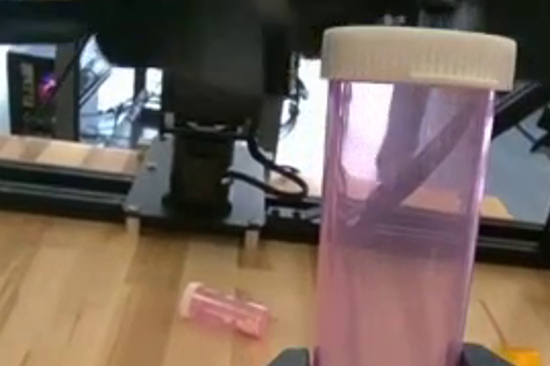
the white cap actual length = 0.024 m
